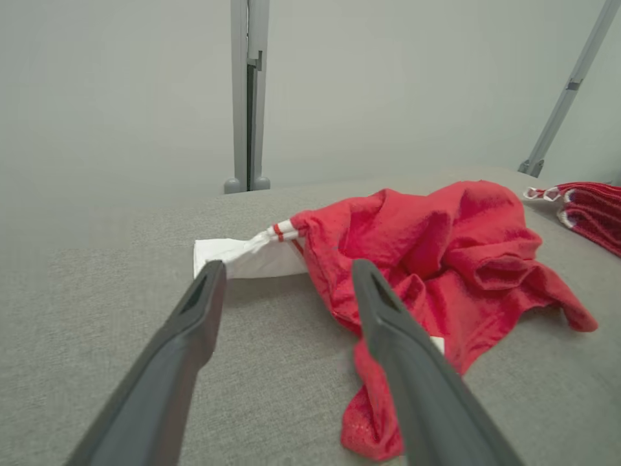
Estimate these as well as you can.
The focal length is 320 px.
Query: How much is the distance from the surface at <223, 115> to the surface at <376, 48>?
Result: 368 mm.
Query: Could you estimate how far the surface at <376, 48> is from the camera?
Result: 717 mm.
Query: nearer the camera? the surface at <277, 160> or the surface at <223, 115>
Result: The surface at <223, 115>.
